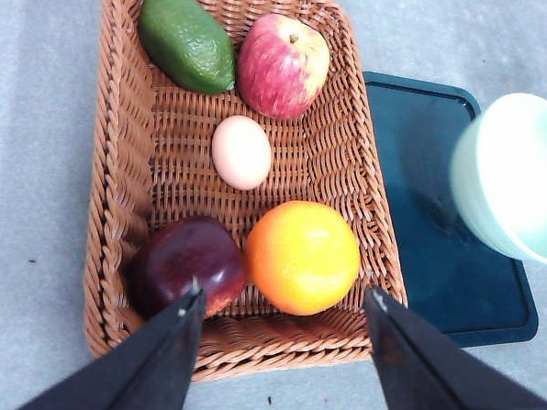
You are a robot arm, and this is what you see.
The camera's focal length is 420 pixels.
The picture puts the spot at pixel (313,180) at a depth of 13.8 inches.
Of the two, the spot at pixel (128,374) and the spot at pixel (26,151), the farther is the spot at pixel (26,151).
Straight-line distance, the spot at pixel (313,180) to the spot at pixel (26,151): 8.3 inches.
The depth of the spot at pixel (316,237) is 10.4 inches.
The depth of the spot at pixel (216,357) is 8.9 inches.
